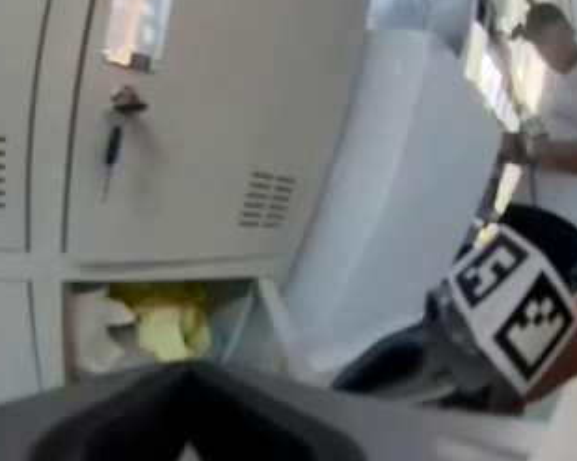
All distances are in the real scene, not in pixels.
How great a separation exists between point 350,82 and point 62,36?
0.306 meters

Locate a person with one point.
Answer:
[566,118]

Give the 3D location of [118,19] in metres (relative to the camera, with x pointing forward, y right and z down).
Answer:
(0.141, -0.107, -0.153)

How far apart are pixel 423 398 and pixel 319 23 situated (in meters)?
0.342

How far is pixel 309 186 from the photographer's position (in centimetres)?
35.2

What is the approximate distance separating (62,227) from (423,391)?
30.7 cm

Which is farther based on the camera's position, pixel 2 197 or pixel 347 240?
pixel 347 240

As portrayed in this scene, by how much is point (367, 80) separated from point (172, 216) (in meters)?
0.315

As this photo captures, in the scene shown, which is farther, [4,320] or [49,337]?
[49,337]

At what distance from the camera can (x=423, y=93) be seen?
340mm

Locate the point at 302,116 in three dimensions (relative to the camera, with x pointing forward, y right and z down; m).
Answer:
(0.298, 0.019, -0.122)

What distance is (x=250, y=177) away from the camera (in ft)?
0.931

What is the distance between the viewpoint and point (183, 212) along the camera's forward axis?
247 millimetres

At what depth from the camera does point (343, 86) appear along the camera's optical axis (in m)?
0.322

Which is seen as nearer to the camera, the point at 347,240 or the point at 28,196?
the point at 28,196

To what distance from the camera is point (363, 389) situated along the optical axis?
0.223 m

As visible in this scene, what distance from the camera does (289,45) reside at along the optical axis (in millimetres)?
252

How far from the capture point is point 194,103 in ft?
0.688
